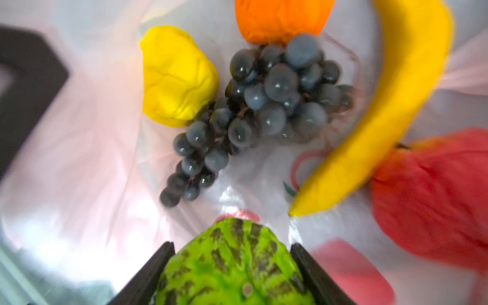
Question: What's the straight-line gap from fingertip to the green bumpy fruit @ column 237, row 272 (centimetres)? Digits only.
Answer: 3.0

